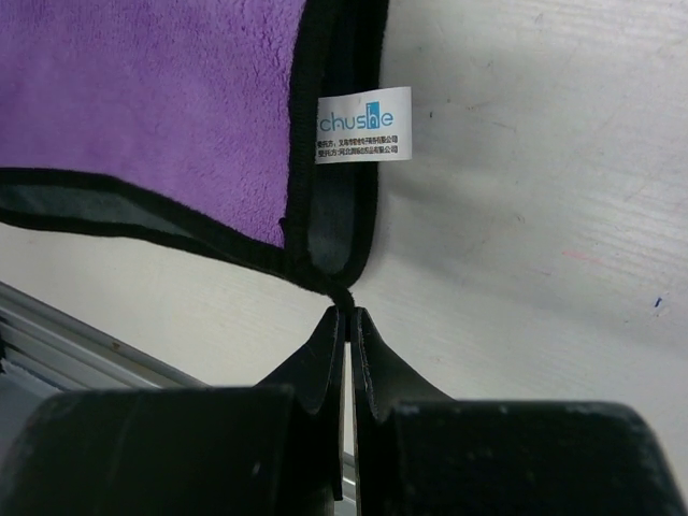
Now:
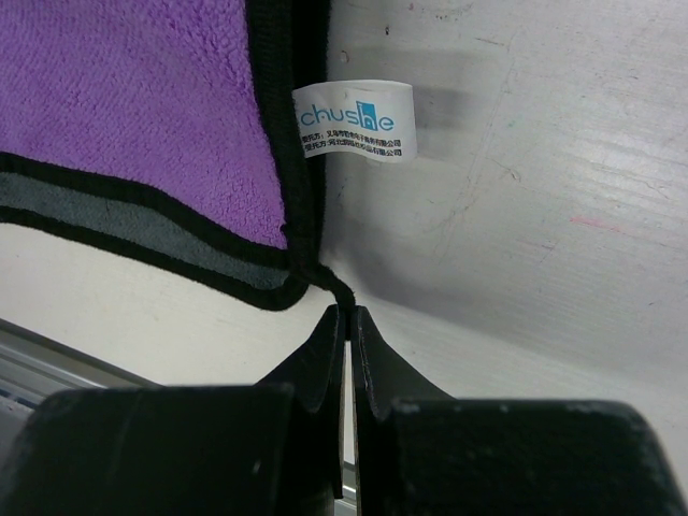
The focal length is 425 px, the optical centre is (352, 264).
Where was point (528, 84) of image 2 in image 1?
[528, 155]
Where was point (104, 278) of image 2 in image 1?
[182, 290]
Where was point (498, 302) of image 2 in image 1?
[507, 317]
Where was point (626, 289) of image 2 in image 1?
[606, 309]
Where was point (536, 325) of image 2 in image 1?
[537, 337]
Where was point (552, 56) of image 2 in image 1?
[545, 137]
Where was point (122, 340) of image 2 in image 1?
[186, 344]
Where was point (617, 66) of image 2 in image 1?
[590, 145]
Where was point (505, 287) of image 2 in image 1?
[513, 305]
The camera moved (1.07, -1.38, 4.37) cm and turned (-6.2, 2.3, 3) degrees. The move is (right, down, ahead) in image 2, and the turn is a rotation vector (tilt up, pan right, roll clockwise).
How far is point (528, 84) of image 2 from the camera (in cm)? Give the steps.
Match in image 1: (528, 155)
Lens distortion: small
Without the rotation = (528, 155) rotated by (6.2, -2.3, -3) degrees = (507, 98)
Parallax in x = 507 − 528 = -21 px
Pixels from centre = 507 − 352 = 155 px
Depth = (focal length × move right − pixels from centre × move ahead) ÷ parallax = (425 × 1.07 − 155 × 4.37) ÷ (-21) = (454.75 − 677.35) ÷ (-21) = -222.6 ÷ (-21) = 10.6 cm
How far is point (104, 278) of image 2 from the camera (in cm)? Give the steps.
Match in image 1: (182, 290)
Lens distortion: small
Without the rotation = (182, 290) rotated by (6.2, -2.3, -3) degrees = (163, 253)
Parallax in x = 163 − 104 = 59 px
Pixels from centre = 163 − 352 = -189 px
Depth = (focal length × move right − pixels from centre × move ahead) ÷ parallax = (425 × 1.07 − (-189) × 4.37) ÷ 59 = (454.75 − (-825.93)) ÷ 59 = 1280.68 ÷ 59 = 21.7 cm
